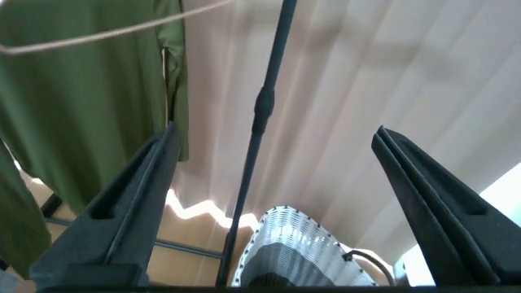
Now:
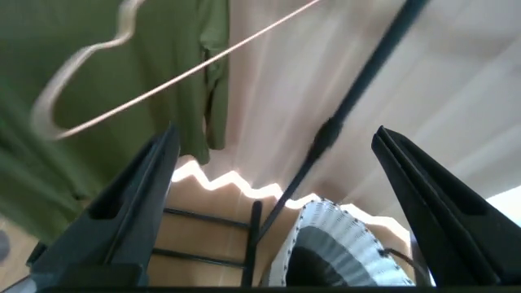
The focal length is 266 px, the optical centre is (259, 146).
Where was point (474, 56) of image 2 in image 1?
[400, 65]
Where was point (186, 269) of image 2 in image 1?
out of view
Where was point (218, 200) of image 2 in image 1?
[191, 229]
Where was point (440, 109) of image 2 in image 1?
[386, 118]
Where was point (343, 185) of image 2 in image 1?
[316, 212]
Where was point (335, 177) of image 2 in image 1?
[307, 201]
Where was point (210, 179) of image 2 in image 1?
[184, 207]
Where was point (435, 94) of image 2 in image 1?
[379, 103]
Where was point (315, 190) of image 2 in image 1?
hidden
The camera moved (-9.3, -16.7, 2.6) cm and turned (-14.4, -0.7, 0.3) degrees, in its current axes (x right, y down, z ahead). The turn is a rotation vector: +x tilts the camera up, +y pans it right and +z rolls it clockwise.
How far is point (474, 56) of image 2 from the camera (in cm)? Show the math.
Same point in image 1: (400, 65)
Lens distortion: small
With the camera's turn undone = (400, 65) rotated by (14.4, 0.7, -0.3) degrees = (421, -18)
Parallax in y = -18 - 56 = -74 px
Pixels from centre = -18 - 146 = -164 px
Depth = (focal length * move down - pixels from centre * move ahead) / parallax = (266 * (-16.7) - (-164) * 2.6) / (-74) = (-4442.2 - (-426.4)) / (-74) = -4015.8 / (-74) = 54.3 cm
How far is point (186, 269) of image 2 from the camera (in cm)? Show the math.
Same point in image 1: out of view, so can't triangulate
Depth ≈ 97.2 cm
